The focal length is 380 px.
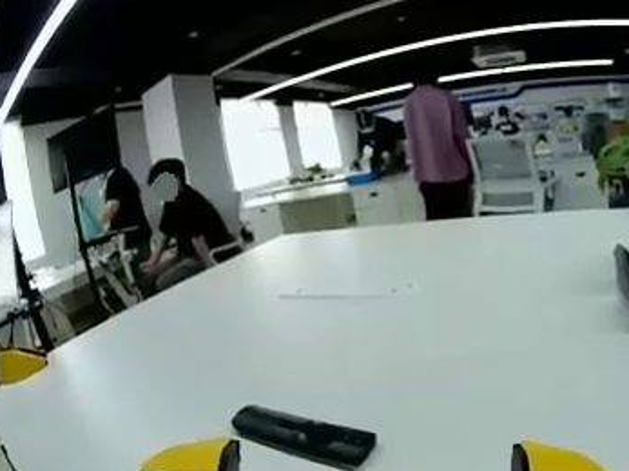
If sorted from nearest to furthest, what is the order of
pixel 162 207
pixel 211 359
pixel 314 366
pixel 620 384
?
1. pixel 620 384
2. pixel 314 366
3. pixel 211 359
4. pixel 162 207

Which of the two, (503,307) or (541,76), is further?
(541,76)

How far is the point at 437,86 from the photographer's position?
82.56 inches

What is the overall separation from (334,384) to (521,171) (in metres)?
2.00

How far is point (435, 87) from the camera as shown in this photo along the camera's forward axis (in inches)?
81.54

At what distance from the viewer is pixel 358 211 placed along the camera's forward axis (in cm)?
271.9

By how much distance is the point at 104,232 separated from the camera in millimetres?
1836

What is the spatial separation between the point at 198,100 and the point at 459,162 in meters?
2.52

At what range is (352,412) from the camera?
1.145ft

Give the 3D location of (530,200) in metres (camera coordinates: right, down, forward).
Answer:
(1.196, -0.214, 1.897)

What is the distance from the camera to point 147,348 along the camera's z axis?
0.61 meters

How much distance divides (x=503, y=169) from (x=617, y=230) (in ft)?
4.94

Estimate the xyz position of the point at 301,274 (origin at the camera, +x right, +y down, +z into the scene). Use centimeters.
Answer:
(-2.9, 8.6, 84.9)

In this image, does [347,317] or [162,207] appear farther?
[162,207]

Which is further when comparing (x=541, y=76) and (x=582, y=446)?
(x=541, y=76)

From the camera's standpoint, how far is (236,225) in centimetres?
251.0

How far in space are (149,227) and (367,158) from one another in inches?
73.73

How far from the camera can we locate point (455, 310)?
508 mm

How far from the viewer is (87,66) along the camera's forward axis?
2.53 meters

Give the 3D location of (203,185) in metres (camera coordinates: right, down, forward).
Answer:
(-1.036, -0.466, 3.455)

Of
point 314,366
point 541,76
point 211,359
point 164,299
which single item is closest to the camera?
point 314,366

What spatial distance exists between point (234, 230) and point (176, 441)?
2.17m

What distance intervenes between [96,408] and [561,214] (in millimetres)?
1088
